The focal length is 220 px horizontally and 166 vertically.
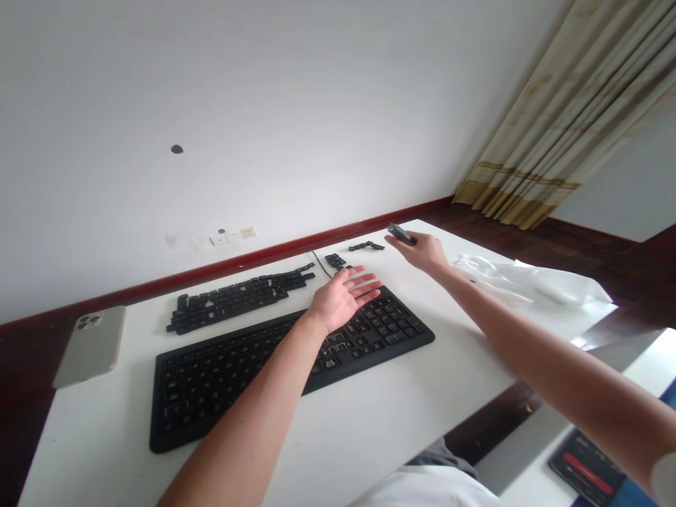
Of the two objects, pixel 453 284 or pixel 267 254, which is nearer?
pixel 453 284

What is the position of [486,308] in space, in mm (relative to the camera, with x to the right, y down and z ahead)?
(216, 107, 361)

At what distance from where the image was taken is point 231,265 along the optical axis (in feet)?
4.252

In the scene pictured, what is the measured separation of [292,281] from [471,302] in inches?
12.63

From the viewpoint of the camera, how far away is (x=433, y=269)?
0.420 m

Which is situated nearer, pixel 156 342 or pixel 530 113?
pixel 156 342

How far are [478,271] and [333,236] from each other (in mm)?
1286

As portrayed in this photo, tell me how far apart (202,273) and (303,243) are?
70.9cm

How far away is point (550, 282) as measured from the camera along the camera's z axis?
0.486 metres

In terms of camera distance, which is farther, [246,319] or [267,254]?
[267,254]

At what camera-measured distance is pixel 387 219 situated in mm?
2148

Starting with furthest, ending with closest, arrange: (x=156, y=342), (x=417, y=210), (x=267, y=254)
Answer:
(x=417, y=210), (x=267, y=254), (x=156, y=342)

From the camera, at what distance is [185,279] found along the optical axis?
1169mm

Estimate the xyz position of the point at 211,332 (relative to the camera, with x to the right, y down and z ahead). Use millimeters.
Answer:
(-224, 185, 355)

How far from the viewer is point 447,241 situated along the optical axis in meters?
0.637

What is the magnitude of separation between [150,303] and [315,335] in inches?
14.43

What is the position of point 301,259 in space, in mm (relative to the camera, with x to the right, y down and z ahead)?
(-94, 20, 539)

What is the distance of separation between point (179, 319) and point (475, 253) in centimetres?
69.4

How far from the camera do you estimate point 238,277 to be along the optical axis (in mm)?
475

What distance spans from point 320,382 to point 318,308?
13.0 centimetres

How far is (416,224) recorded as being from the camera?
27.94 inches

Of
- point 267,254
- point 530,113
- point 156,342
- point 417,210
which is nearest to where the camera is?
point 156,342

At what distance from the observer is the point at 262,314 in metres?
0.393
